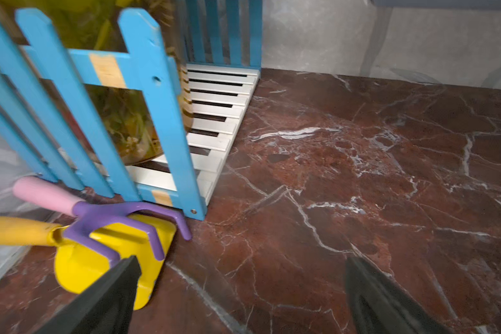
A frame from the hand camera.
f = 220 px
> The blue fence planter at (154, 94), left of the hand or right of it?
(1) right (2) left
(2) left
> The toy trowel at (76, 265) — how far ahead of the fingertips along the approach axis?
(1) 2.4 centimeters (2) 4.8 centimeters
(2) 4.8 centimeters
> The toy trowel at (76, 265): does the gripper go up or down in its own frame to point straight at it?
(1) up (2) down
(2) down
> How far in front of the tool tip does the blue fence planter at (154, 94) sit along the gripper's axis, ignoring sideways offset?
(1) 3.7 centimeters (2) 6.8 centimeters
(2) 6.8 centimeters
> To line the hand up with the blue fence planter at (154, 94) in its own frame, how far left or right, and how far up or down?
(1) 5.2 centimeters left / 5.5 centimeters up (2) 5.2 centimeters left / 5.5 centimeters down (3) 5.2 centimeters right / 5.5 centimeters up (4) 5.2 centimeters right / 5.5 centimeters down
(1) 5.2 centimeters left / 5.5 centimeters up
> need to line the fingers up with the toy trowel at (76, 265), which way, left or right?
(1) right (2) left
(2) left
